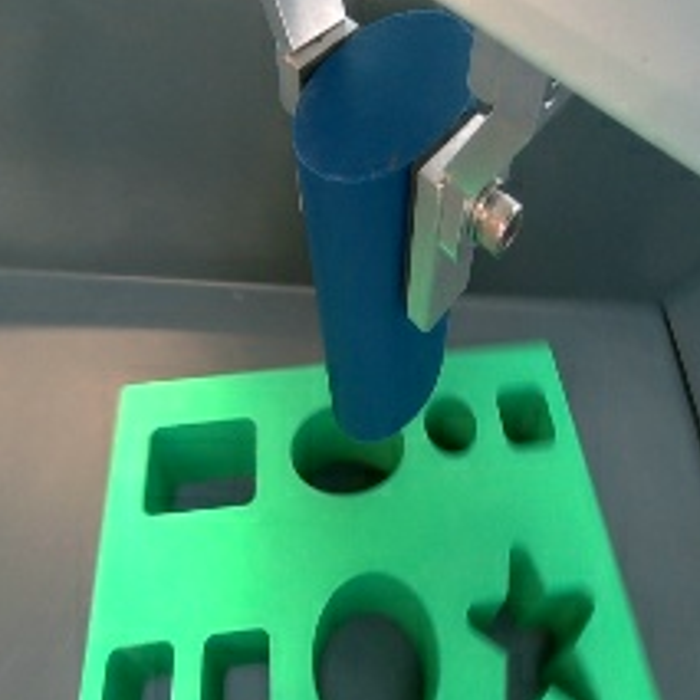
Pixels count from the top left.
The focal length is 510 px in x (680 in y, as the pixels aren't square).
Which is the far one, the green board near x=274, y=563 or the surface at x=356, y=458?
The surface at x=356, y=458 is the more distant one.
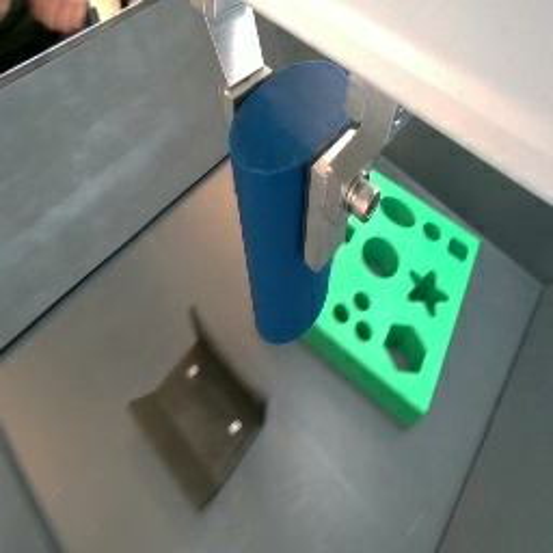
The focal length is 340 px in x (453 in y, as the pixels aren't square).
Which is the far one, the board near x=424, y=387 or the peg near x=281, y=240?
The board is the more distant one.
